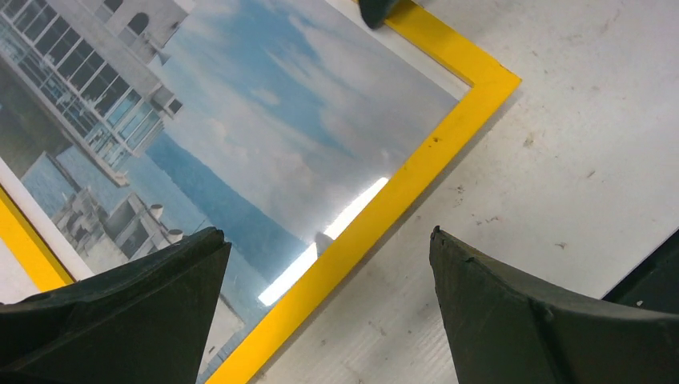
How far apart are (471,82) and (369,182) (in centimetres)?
9.8

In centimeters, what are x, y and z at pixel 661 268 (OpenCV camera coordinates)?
(19.3, 4.3, 20.4)

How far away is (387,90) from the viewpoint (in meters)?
0.25

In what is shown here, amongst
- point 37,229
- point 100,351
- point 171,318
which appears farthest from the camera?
point 37,229

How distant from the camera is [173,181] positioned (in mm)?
270

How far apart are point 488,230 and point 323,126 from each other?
134mm

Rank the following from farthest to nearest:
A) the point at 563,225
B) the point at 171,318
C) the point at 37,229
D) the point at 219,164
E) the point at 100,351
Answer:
the point at 37,229 > the point at 219,164 > the point at 563,225 > the point at 171,318 > the point at 100,351

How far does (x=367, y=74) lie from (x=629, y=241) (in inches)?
7.98

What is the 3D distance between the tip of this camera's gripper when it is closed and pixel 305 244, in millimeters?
97

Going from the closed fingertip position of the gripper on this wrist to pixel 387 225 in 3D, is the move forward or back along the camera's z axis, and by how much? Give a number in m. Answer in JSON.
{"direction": "forward", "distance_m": 0.082}

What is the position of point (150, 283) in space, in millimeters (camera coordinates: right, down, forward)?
(-49, 23, 90)

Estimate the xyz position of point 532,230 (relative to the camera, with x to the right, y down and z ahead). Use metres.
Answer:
(0.127, 0.022, 0.223)

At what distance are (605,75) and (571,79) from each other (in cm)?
2.1

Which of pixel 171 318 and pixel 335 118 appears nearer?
pixel 171 318

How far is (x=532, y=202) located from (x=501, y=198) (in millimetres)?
19

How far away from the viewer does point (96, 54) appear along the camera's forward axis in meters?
0.29

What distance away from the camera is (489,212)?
0.23 meters

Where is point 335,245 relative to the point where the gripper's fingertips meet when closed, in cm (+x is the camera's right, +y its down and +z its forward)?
(0.3, 1.6, 8.7)

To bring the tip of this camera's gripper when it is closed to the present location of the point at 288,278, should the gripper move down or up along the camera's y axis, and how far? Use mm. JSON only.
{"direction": "down", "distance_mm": 41}

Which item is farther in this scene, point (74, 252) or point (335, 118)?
point (74, 252)

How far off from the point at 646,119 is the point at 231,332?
1.025 ft

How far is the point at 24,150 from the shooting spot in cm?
29.6

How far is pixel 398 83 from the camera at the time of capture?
250 millimetres

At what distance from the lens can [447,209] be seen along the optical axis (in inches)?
9.21

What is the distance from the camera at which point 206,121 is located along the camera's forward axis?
270mm

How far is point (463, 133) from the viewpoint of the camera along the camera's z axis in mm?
231

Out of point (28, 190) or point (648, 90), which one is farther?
point (28, 190)
